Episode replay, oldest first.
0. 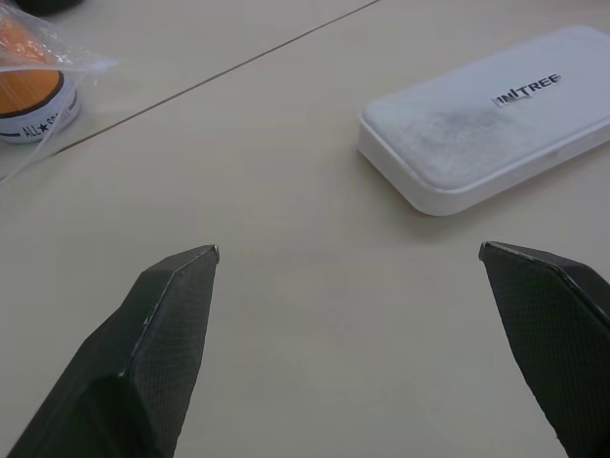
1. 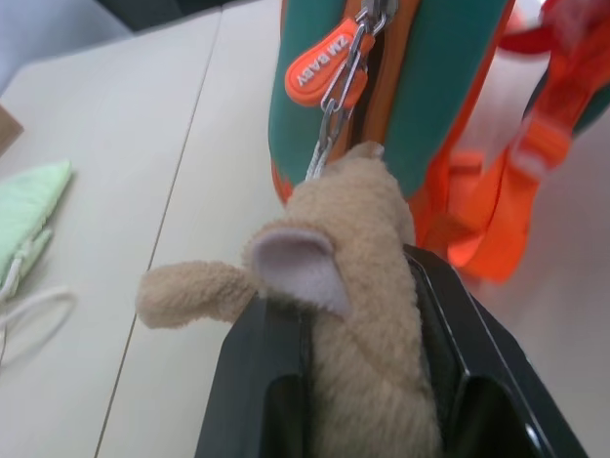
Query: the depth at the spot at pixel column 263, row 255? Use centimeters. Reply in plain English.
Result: Maybe 6.7 cm.
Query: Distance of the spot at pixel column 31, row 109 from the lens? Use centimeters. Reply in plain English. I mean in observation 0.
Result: Somewhere near 26.3 cm.
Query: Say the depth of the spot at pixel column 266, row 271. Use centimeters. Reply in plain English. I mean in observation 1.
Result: About 6.6 cm.
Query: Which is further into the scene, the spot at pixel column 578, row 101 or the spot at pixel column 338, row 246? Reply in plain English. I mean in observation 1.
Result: The farther one is the spot at pixel column 578, row 101.
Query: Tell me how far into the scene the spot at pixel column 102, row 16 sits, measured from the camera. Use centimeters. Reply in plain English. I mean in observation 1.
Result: It's roughly 91.8 cm from the lens.
